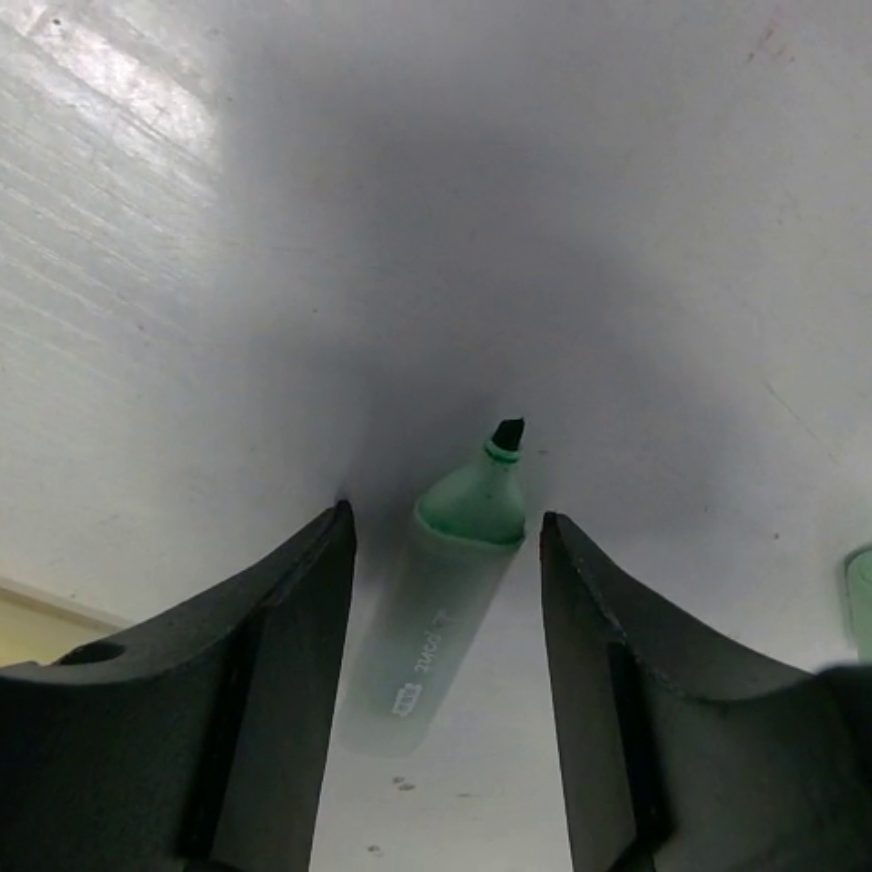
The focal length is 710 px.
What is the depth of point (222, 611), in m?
0.090
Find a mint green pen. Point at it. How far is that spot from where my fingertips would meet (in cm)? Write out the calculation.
Where the fingertips would meet: pixel (448, 525), depth ≈ 14.9 cm
Mint green pen: pixel (465, 535), depth ≈ 14.5 cm
Ahead = object depth − fingertip depth = 14.5 − 14.9 = -0.4 cm
Right of the fingertips ≈ 0.4 cm
Down from the fingertips ≈ 0.2 cm
Total distance = √(ahead² + right² + down²) = √((-0.4)² + 0.4² + 0.2²) = 0.6 cm
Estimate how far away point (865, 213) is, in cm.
12.3
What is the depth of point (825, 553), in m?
0.173
